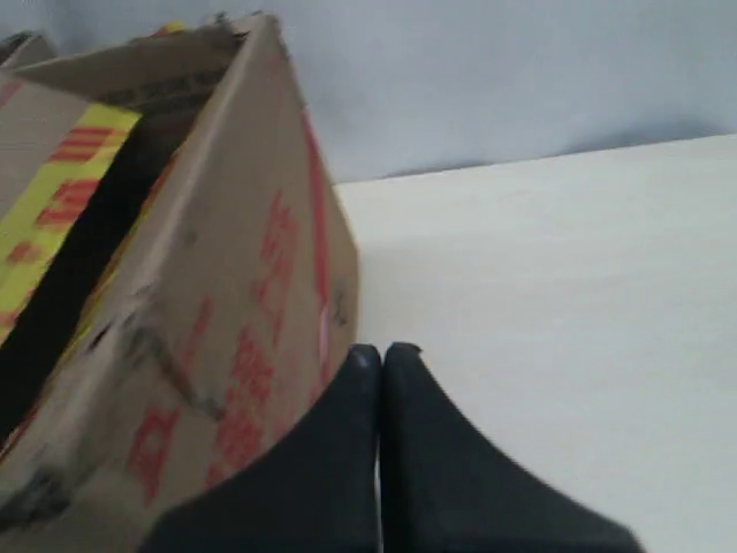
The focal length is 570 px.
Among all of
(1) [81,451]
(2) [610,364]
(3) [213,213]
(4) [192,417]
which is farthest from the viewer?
(2) [610,364]

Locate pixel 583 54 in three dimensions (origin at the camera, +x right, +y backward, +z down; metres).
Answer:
(0.193, -0.512, -0.178)

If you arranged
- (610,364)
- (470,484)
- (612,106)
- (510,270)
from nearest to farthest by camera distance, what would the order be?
(470,484) < (610,364) < (510,270) < (612,106)

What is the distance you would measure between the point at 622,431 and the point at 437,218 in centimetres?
25.5

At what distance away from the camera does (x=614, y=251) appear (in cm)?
46.2

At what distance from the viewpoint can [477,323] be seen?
0.431 metres

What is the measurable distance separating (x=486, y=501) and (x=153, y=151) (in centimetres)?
34.6

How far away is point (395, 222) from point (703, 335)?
26.8 cm

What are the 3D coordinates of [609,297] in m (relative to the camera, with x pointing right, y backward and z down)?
(0.181, -0.426, 0.033)

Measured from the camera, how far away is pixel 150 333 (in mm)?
163

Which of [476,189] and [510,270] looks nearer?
[510,270]

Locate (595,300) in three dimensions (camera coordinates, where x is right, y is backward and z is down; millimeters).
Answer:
(171, -427, 34)

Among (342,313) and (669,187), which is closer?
(342,313)

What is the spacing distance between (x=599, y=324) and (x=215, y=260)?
30.2 centimetres

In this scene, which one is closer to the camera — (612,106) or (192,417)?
(192,417)

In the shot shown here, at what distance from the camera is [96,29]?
50.6 cm

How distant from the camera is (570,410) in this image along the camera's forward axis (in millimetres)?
361

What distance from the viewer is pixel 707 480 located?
12.37 inches

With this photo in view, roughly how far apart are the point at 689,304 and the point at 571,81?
0.234 m

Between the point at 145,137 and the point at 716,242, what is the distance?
42.7 cm

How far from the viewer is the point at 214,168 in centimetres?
22.1

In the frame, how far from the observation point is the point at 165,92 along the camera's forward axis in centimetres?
33.4

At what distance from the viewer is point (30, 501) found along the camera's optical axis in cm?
12.3
